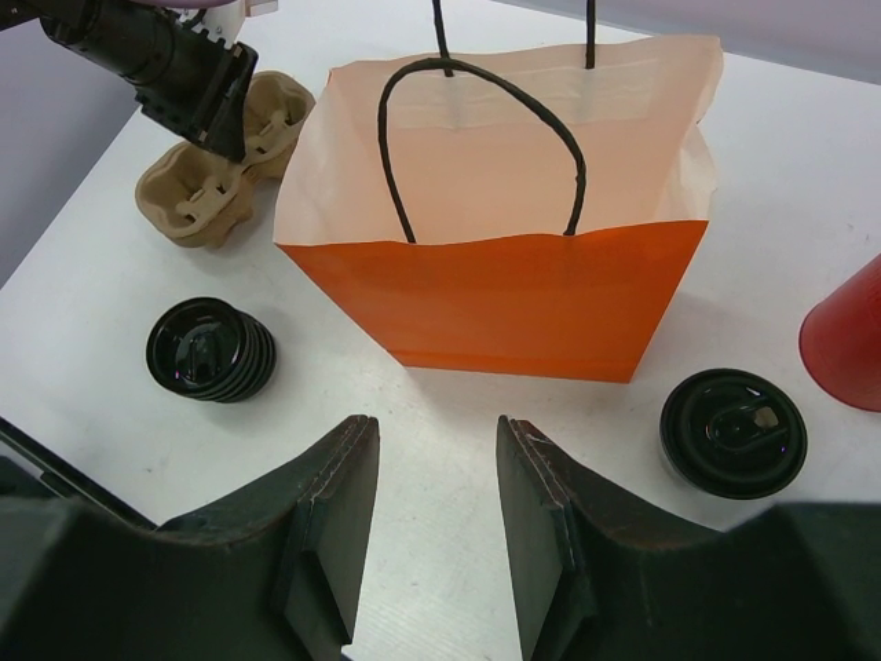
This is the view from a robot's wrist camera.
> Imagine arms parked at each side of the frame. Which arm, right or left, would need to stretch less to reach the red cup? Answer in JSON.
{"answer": "right"}
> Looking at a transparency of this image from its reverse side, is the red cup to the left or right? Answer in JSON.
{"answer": "left"}
